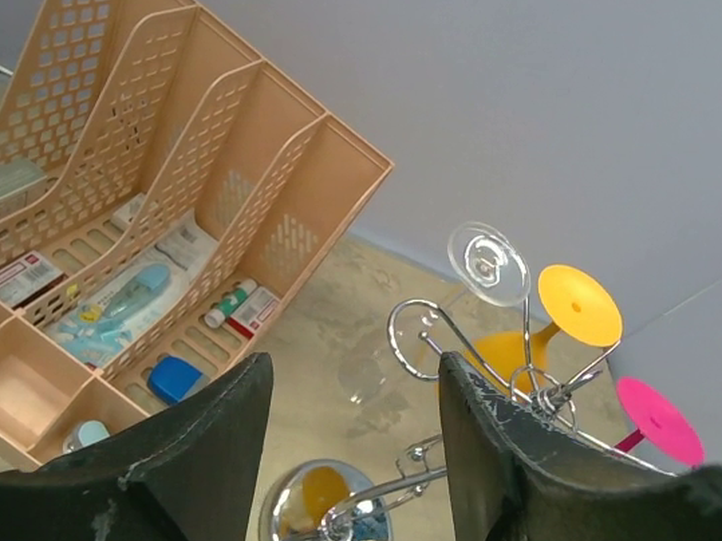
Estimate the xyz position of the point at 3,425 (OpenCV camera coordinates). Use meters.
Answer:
(-0.295, 0.128, 0.438)

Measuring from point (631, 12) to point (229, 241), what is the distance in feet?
1.770

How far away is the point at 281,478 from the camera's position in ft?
1.789

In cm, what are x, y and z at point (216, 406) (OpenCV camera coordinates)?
(-2.8, 2.6, 10.2)

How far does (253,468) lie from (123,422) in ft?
1.241

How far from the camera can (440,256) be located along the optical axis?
91.3 cm

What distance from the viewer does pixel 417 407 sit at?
70.7cm

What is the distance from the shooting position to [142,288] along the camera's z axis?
0.548 meters

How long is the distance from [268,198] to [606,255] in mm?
633

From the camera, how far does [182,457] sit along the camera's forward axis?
8.0 cm

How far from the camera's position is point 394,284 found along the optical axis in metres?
0.838

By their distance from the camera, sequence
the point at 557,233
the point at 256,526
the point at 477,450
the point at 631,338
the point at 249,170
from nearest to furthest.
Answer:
1. the point at 477,450
2. the point at 256,526
3. the point at 249,170
4. the point at 557,233
5. the point at 631,338

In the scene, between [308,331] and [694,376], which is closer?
[308,331]

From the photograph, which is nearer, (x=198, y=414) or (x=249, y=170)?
(x=198, y=414)

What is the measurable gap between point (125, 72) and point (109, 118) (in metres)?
0.053

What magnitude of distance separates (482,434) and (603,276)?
0.949 m

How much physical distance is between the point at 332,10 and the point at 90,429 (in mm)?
521

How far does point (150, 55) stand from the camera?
49.4 cm

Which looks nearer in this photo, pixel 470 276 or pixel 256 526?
pixel 470 276

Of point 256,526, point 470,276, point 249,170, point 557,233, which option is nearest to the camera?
point 470,276

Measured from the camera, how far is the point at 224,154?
0.582 meters

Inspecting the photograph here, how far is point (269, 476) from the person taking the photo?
551mm

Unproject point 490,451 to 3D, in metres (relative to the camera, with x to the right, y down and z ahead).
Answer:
(0.020, 0.029, 0.081)
